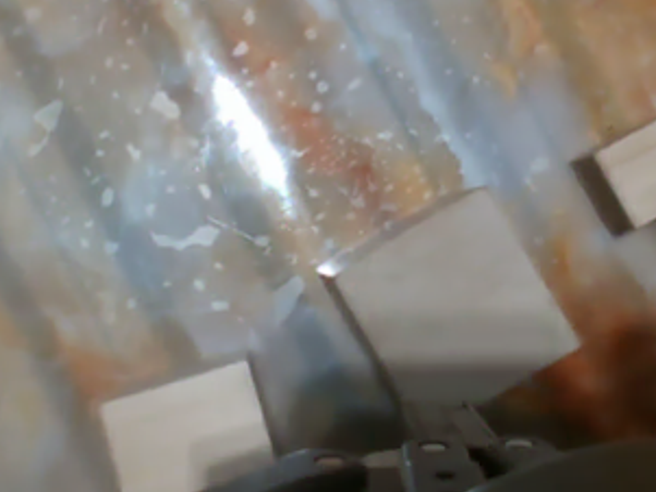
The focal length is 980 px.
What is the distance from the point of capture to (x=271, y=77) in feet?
1.21

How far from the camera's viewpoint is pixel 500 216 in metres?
0.31

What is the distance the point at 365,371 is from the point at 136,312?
88 millimetres

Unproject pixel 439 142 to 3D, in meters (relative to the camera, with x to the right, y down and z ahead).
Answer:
(0.042, -0.039, 0.372)

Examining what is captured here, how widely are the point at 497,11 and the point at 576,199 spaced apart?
3.01 inches

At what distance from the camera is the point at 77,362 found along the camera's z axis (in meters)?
0.36

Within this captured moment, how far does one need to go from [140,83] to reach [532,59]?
14.8 cm

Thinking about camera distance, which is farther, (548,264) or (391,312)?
(548,264)

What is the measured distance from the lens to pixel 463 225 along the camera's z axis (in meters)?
0.31

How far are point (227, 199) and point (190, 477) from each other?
0.10 m

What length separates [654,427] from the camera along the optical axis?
37.7 cm

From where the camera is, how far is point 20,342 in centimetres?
36.3

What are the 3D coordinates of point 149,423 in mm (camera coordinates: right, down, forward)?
(-58, 58, 321)

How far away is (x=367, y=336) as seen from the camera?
30.9cm

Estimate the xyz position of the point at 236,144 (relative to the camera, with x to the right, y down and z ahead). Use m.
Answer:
(-0.034, -0.038, 0.367)

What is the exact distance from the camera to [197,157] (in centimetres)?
36.7

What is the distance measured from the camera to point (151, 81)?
365 millimetres

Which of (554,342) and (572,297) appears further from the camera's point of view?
(572,297)

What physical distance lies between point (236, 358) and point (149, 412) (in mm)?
54

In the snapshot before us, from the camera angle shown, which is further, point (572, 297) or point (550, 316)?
point (572, 297)
